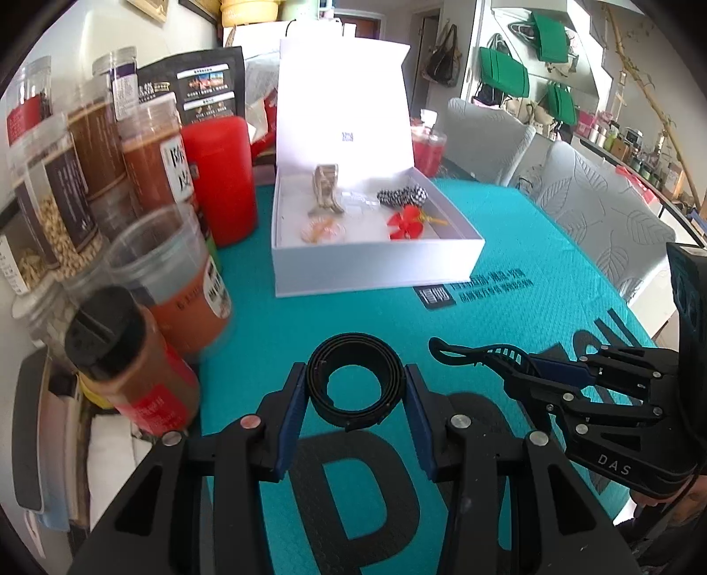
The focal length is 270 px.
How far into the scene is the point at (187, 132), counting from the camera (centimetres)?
21 centimetres.
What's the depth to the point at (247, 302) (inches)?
10 inches.
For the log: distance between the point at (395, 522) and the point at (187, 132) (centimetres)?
39 centimetres.
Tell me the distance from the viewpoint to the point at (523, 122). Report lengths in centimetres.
164 centimetres.
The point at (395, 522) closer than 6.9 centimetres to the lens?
No.
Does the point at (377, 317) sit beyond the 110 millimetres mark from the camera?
Yes.
